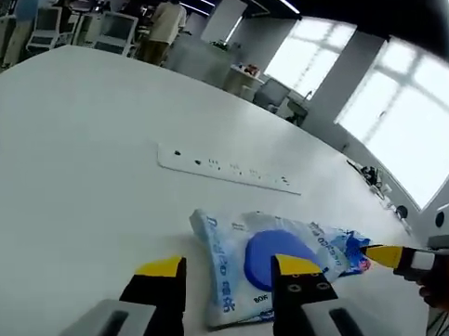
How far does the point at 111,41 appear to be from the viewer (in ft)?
5.038

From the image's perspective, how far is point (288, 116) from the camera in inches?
113.59

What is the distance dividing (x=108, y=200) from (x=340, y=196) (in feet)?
1.928

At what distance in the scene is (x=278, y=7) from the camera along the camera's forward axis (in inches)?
139.75

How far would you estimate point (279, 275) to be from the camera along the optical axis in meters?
0.078

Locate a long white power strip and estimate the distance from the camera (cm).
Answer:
(228, 169), 32.6 cm

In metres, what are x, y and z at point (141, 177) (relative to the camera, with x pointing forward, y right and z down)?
(0.216, -0.099, 0.010)

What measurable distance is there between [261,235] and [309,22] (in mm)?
4660

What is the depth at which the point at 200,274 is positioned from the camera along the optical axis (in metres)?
0.159

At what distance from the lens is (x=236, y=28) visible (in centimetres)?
541.1

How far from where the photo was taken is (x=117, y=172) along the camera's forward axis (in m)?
0.202

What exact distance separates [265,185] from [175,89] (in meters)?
0.386

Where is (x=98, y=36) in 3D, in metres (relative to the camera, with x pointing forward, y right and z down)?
(1.460, -1.393, -1.455)

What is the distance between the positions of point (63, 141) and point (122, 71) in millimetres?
375

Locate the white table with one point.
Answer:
(47, 193)

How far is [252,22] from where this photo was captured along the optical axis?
4.921 m

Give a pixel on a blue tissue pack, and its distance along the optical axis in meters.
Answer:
[344, 245], 0.242 meters

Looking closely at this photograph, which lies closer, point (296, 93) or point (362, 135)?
point (362, 135)

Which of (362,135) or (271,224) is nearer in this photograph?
(271,224)

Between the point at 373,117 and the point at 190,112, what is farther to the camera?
the point at 373,117
